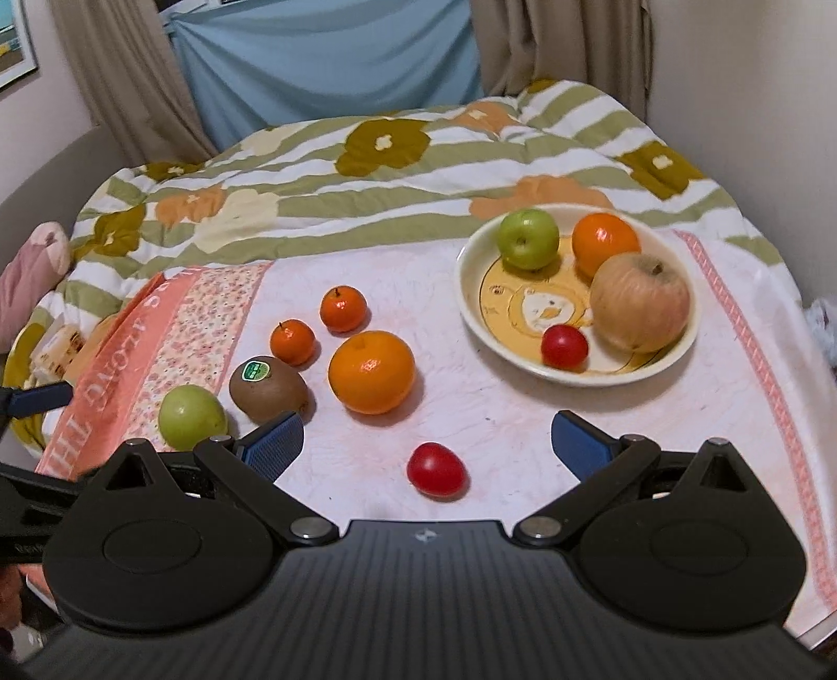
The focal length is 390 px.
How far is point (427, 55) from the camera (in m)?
1.225
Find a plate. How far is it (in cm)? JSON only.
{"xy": [507, 308], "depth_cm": 30.7}
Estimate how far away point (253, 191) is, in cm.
92.4
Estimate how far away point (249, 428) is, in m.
0.272
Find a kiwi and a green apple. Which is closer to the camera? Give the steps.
Kiwi: pixel (266, 388), depth: about 25.3 cm
Green apple: pixel (527, 235), depth: about 30.4 cm
Compare the depths: 25.3 < 30.4
Closer to the camera: kiwi
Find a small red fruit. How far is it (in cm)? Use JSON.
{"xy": [565, 348], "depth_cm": 24.5}
